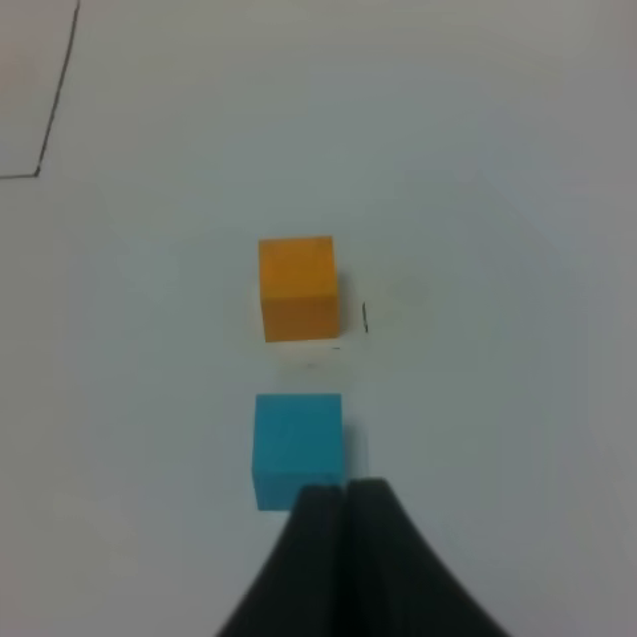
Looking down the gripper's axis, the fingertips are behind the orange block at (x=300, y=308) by 11 inches.
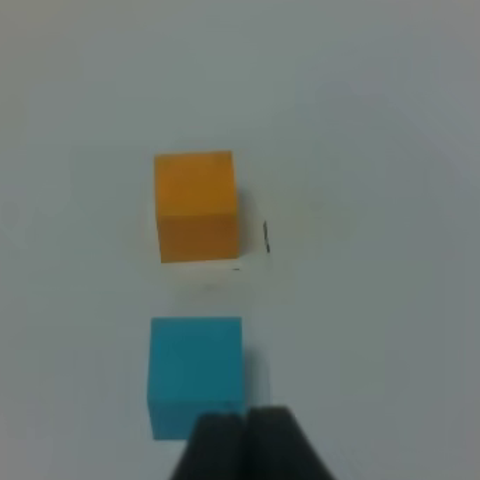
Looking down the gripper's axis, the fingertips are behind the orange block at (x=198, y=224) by 11 inches.
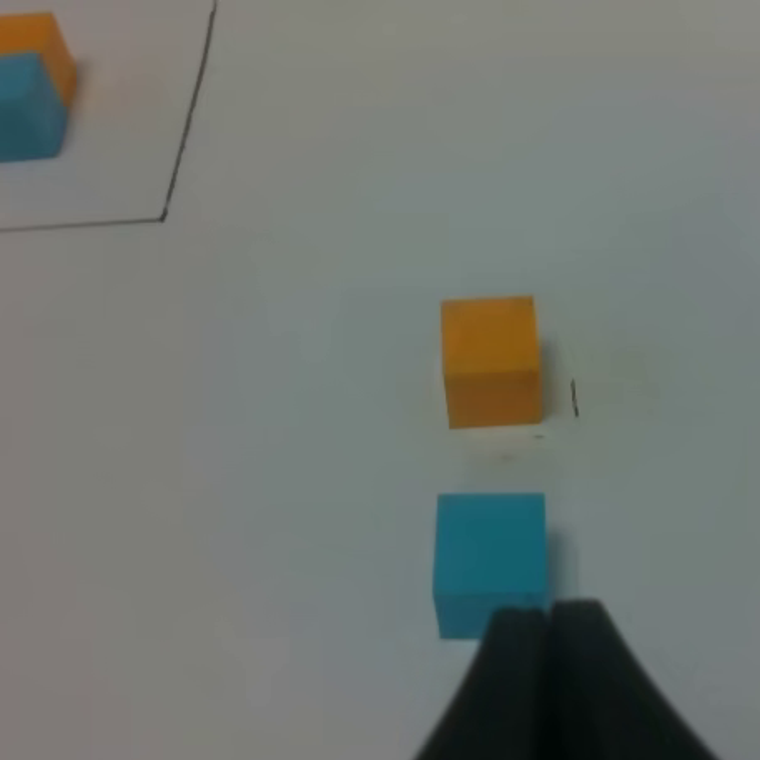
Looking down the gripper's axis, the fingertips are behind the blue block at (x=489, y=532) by 9 inches.
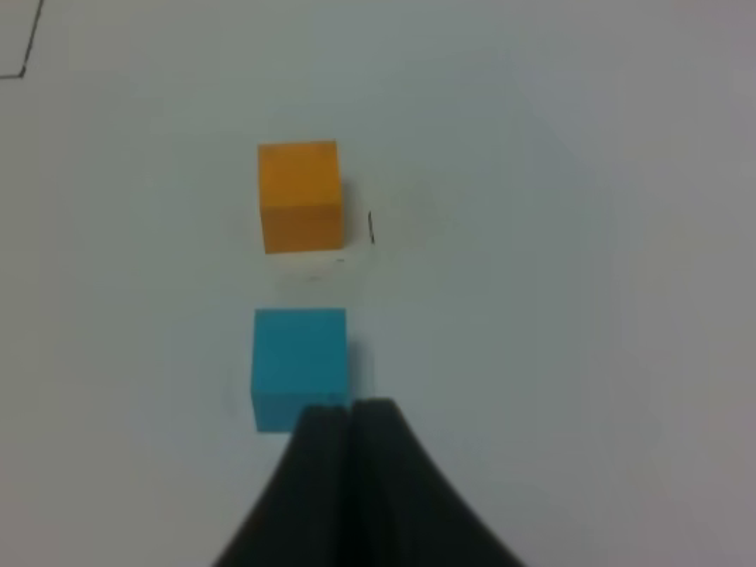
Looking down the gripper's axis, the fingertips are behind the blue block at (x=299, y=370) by 8 inches.
